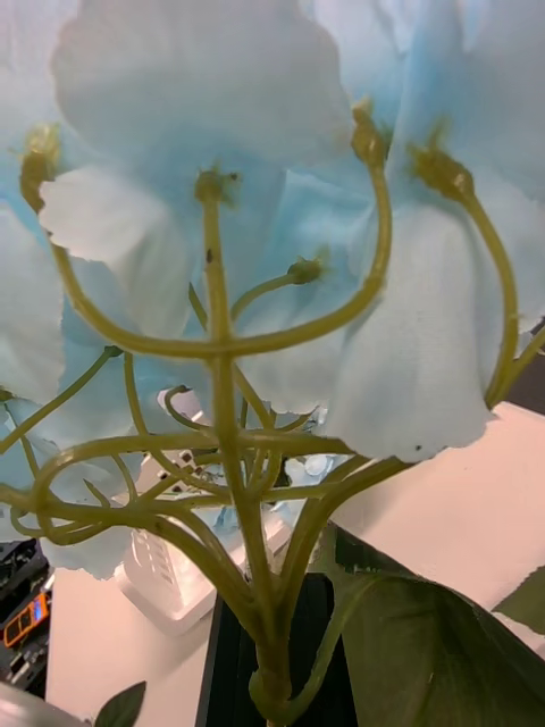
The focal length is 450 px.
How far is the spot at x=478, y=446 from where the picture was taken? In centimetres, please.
54 centimetres.
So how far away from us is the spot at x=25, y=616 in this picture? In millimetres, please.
1793 millimetres.
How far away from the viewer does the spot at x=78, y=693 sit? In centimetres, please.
59 centimetres.
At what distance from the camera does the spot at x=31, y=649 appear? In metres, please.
1.66 metres.
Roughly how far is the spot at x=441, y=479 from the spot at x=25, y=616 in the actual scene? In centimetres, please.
194 centimetres.
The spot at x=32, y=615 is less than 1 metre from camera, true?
No.
